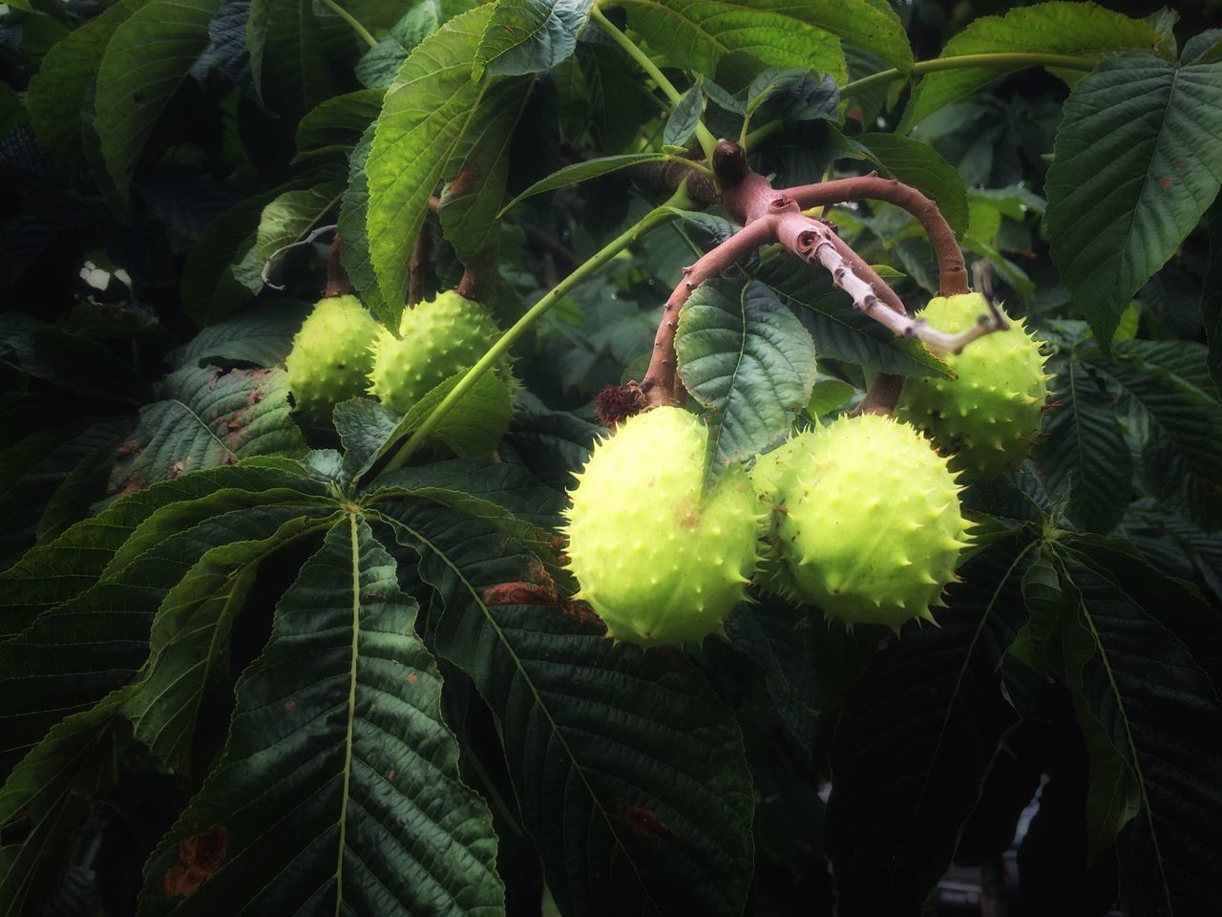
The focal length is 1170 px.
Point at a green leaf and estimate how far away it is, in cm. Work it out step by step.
Position in the image: (206, 624)
Edge pixels: (140, 738), (290, 492)
Size in the image = √((290 − 140)² + (738 − 492)²) = 288 px
Actual size ≈ 8.0 cm
Depth = focal length × actual size ÷ size in the image = 1170 × 8.0 ÷ 288 = 32.5 cm
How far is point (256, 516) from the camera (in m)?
0.342
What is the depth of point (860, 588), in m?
0.284
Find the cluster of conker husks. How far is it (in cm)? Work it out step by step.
Position in the image: (803, 502)
Edge pixels: (576, 576), (1038, 422)
Size in the image = √((1038 − 576)² + (576 − 422)²) = 487 px
Actual size ≈ 12.1 cm
Depth = focal length × actual size ÷ size in the image = 1170 × 12.1 ÷ 487 = 29.1 cm
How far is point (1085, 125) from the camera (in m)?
0.380
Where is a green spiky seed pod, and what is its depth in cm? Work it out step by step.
Position in the image: (660, 532)
Edge pixels: (648, 413), (672, 645)
Size in the image = √((672 − 648)² + (645 − 413)²) = 233 px
Actual size ≈ 5.7 cm
Depth = focal length × actual size ÷ size in the image = 1170 × 5.7 ÷ 233 = 28.6 cm
